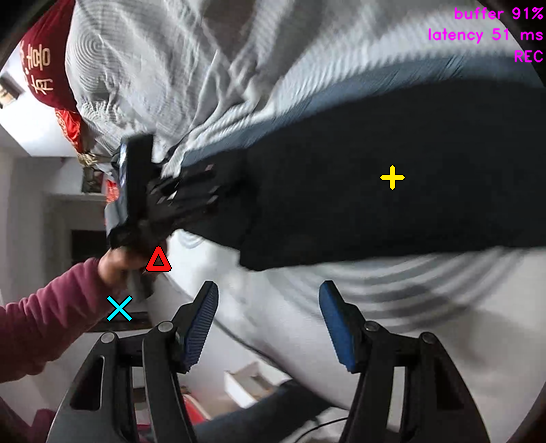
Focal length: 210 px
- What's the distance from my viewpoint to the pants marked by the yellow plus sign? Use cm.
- Roughly 14.8 cm.
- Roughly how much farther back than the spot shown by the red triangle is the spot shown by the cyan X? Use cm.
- The spot shown by the cyan X sits 298.7 cm further back.
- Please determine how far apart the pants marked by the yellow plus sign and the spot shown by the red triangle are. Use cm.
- Best guess: 25.2 cm.
